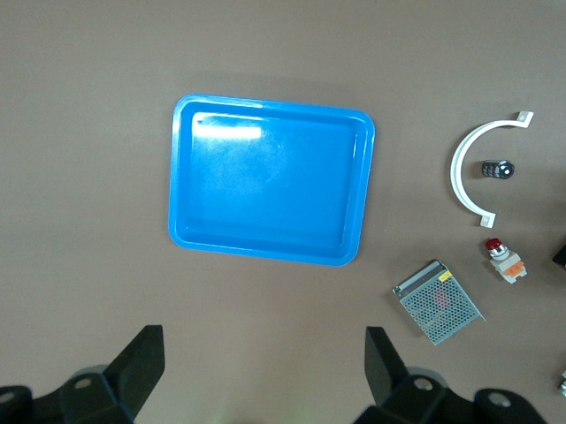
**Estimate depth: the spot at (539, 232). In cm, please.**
60.3 centimeters.

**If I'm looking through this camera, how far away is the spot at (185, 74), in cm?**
58.1 centimeters.

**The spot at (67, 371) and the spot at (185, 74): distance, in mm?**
636 millimeters.

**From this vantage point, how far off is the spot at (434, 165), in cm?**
59.0 centimeters.

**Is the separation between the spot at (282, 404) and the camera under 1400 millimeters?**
Yep.

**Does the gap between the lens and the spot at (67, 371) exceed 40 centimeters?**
Yep.

